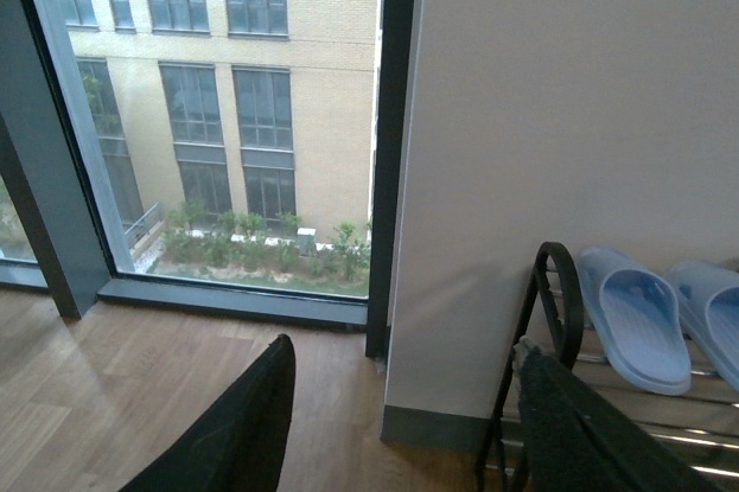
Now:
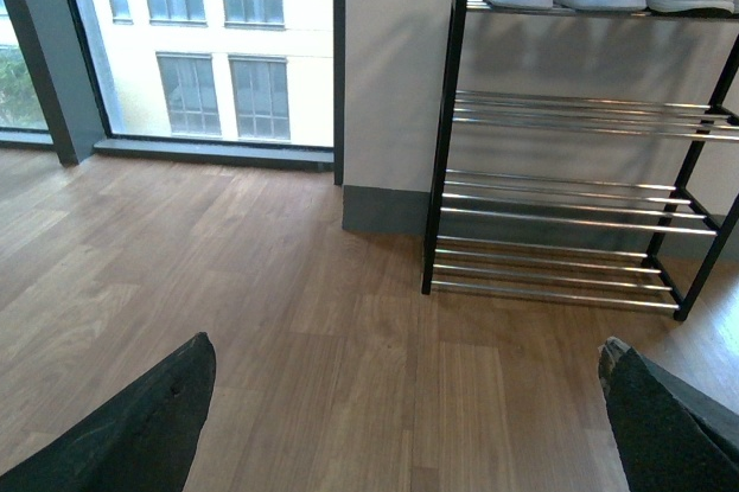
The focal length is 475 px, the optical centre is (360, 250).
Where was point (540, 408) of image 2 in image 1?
hidden
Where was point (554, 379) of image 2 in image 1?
hidden
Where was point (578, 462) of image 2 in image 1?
hidden
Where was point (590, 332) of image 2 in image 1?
hidden
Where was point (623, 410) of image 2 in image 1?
on the gripper
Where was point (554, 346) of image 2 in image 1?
hidden
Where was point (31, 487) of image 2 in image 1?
on the gripper
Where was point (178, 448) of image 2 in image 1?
on the gripper
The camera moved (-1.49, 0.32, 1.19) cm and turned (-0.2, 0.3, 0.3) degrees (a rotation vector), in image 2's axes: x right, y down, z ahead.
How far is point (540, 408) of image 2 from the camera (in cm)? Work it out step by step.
In image 1: hidden, so can't triangulate
Estimated depth ≈ 72.0 cm
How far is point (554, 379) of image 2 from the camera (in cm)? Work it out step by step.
In image 1: hidden, so can't triangulate
Estimated depth ≈ 76.7 cm
